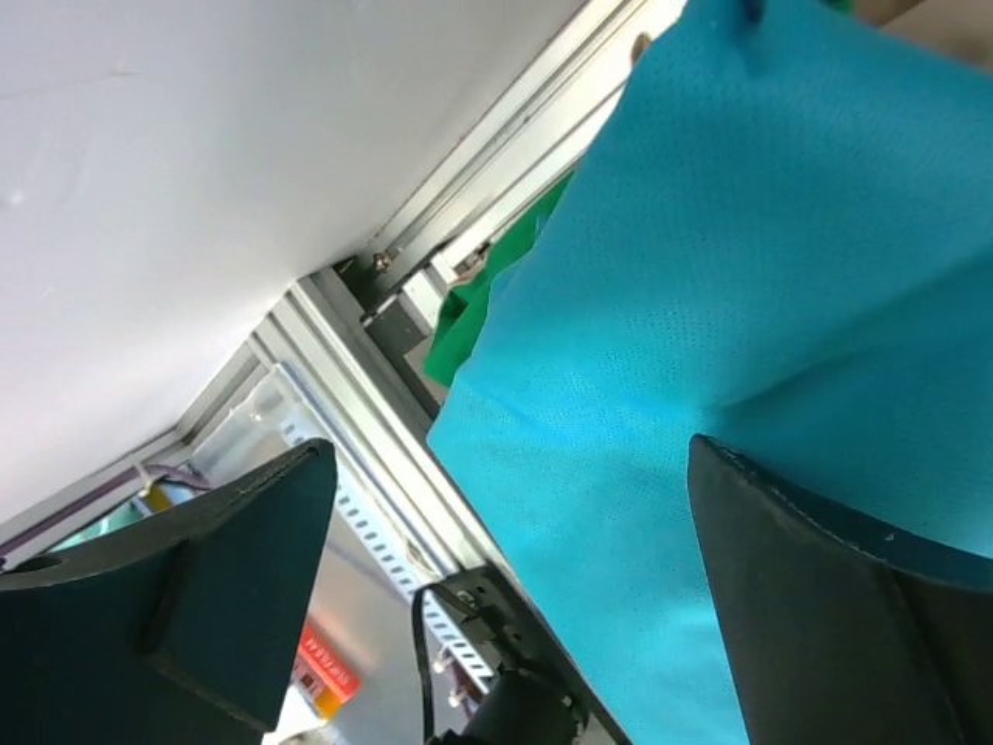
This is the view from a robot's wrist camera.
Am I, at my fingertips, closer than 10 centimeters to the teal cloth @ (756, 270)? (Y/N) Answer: Y
